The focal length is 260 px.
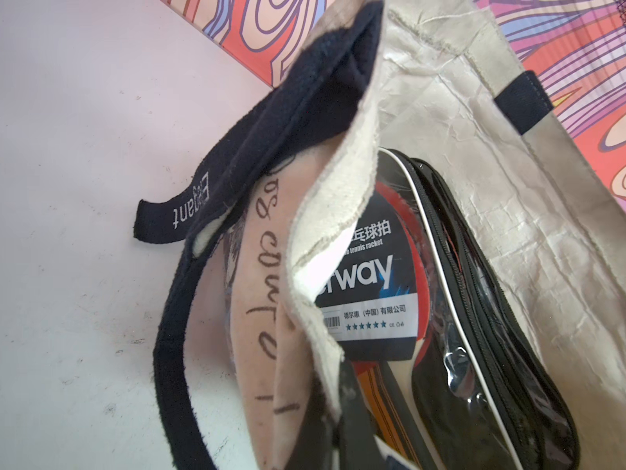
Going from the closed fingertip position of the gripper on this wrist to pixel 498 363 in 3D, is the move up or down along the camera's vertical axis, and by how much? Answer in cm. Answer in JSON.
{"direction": "down", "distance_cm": 2.5}

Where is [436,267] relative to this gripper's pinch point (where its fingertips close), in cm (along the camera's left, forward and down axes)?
(-7.5, 7.2, -2.9)

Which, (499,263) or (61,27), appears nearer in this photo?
(499,263)

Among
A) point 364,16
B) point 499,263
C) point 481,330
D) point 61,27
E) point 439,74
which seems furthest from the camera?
point 61,27

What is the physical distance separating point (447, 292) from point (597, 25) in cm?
50.0

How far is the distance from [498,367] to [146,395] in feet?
0.753

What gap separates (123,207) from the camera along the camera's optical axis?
0.756 feet

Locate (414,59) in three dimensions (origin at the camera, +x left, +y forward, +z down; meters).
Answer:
(-0.073, 0.182, -0.118)

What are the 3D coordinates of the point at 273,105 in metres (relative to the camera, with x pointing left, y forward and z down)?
(0.014, 0.096, -0.044)

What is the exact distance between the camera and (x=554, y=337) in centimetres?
18.3

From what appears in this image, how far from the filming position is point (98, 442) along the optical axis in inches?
6.52

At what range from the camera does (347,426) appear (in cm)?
6.2

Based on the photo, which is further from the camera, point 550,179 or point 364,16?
point 550,179

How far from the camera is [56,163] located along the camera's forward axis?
0.217 metres

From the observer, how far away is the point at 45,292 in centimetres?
18.1

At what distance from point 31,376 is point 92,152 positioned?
0.529 ft

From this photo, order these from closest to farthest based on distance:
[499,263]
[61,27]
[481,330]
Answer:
1. [481,330]
2. [499,263]
3. [61,27]

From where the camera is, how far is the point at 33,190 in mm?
202

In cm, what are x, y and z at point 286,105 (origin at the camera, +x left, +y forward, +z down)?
(0.9, 9.3, -4.3)

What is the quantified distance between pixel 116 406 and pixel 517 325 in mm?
276

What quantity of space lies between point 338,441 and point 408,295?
0.133 m

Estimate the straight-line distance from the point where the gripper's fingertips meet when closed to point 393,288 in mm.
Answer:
110

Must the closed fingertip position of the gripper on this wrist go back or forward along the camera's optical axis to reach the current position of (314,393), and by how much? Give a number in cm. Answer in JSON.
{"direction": "back", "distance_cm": 1.9}

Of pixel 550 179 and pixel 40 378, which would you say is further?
pixel 550 179

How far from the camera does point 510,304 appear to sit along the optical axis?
201mm

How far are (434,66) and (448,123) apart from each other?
0.157 feet

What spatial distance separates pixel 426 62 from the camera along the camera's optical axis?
18.5cm
